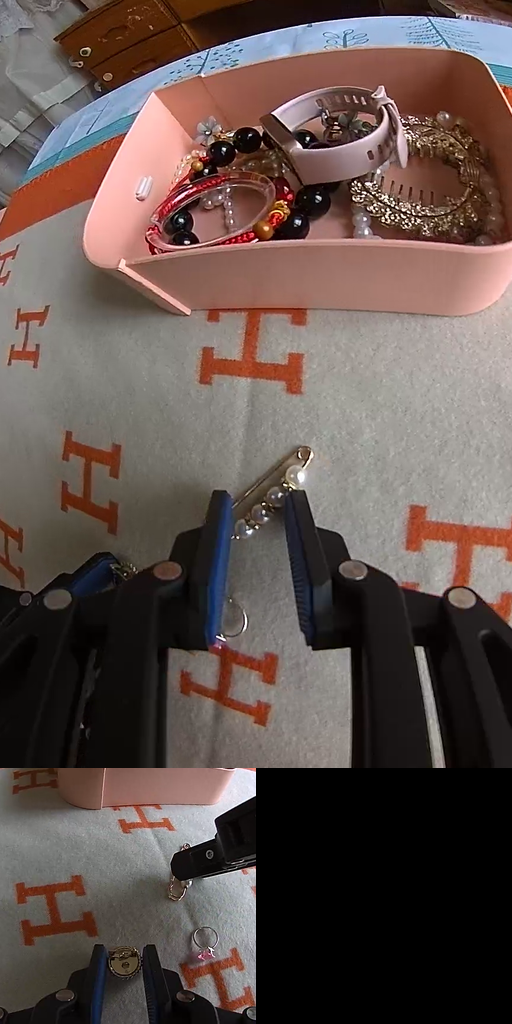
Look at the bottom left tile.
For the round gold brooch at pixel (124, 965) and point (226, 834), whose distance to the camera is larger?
The round gold brooch at pixel (124, 965) is further.

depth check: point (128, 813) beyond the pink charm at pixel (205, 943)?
Yes

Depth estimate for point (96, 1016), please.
0.07 metres.

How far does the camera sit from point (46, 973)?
Looks like 0.12 metres.

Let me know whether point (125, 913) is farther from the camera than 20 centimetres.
No

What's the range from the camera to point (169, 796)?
0.19 metres from the camera.

